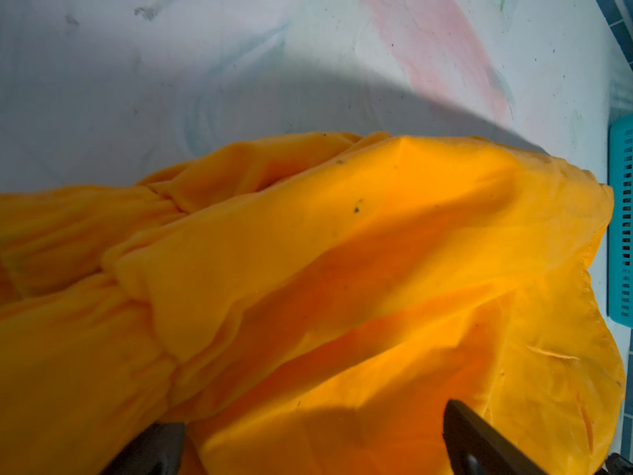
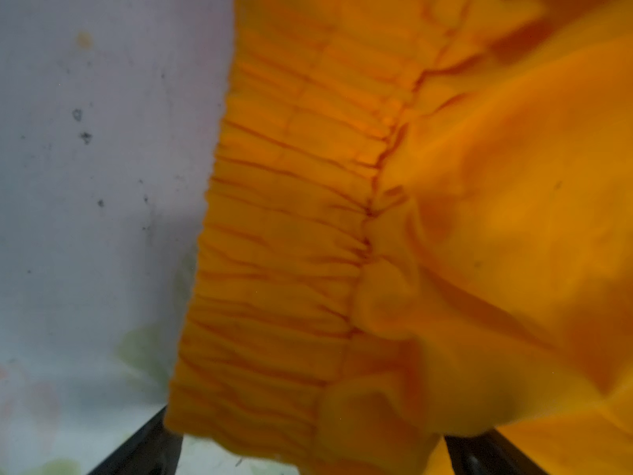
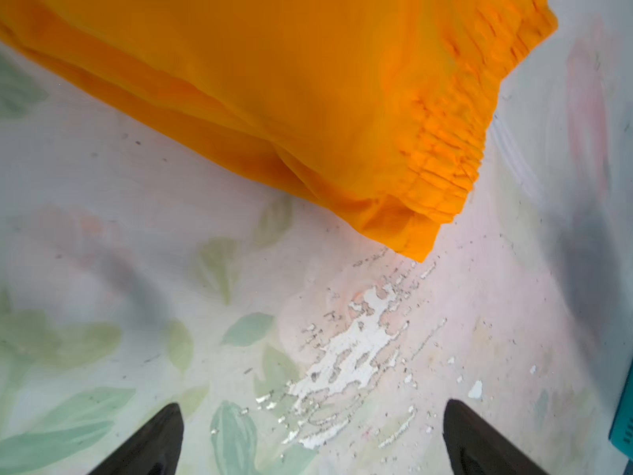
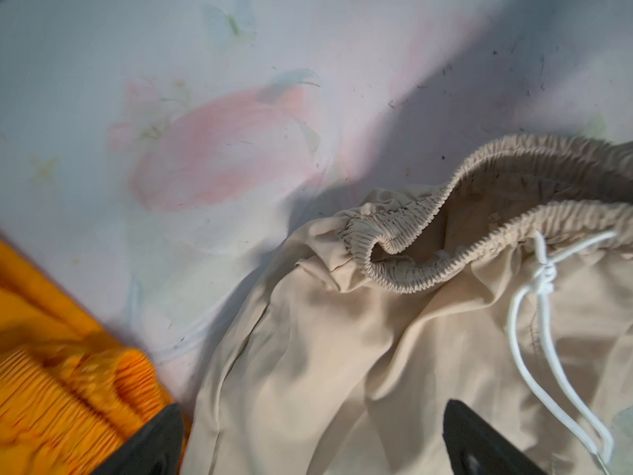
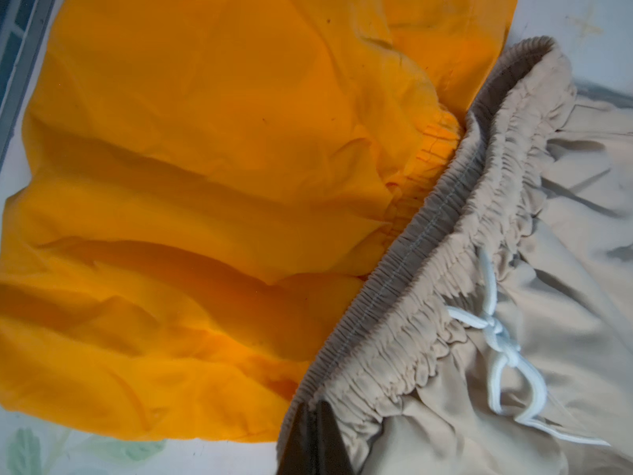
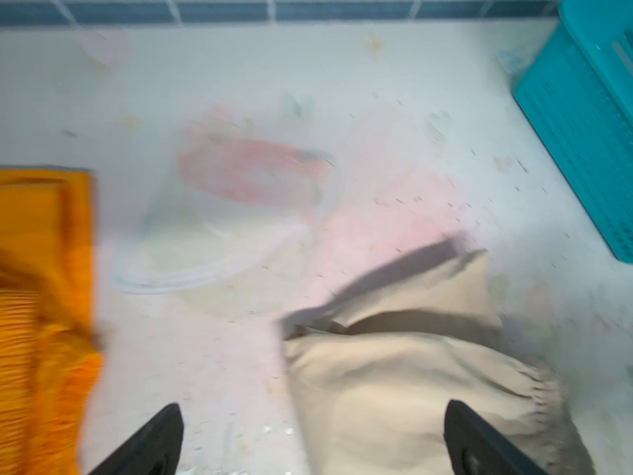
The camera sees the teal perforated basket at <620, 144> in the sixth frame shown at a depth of 0.331 m.
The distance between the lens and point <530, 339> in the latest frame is 0.335 m.
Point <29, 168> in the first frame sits 0.079 m from the camera.
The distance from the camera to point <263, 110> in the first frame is 0.119 m.
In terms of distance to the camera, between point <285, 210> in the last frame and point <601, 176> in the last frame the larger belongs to point <601, 176> in the last frame.
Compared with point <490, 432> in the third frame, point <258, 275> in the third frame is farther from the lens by 0.066 m.
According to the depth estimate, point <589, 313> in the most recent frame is 0.360 m from the camera.
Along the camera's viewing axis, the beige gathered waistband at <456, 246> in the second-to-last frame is 0.135 m out.
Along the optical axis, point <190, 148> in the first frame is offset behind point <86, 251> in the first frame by 0.026 m.
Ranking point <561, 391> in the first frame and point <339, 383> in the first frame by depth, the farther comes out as point <561, 391> in the first frame.
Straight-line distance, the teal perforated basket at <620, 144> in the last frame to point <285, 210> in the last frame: 0.406 m.
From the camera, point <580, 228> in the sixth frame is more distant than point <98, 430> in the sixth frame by 0.155 m.
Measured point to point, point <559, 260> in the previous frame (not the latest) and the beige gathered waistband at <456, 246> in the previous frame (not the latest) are 0.094 m apart.
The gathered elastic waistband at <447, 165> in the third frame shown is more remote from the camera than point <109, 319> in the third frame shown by 0.026 m.
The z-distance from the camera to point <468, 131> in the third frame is 0.138 m.
